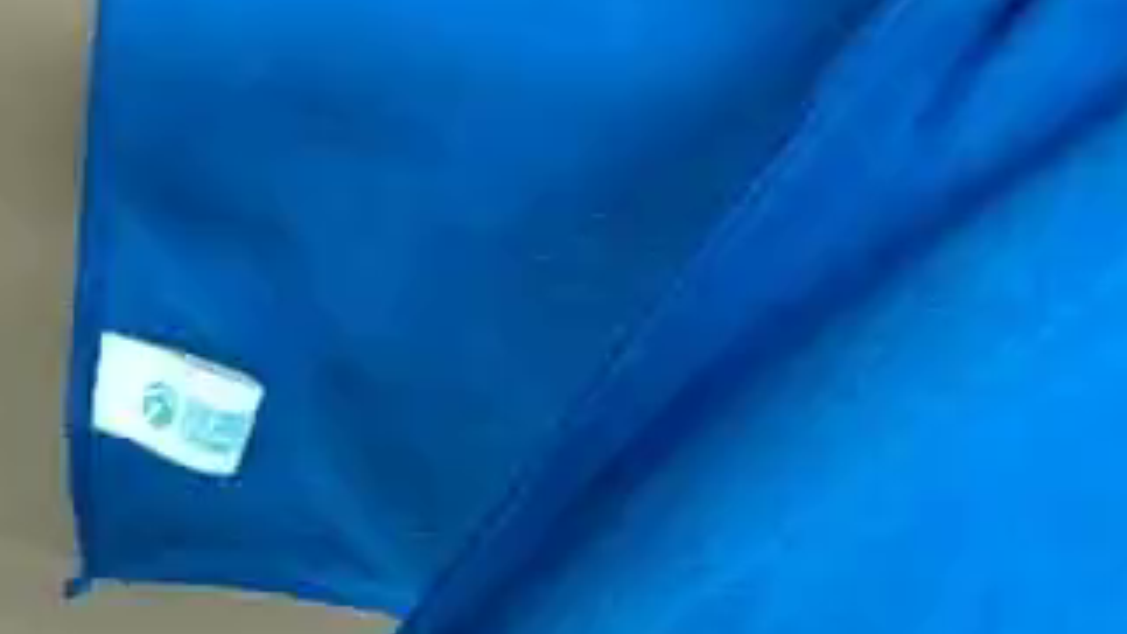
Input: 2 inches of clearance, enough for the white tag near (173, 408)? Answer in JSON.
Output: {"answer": true}
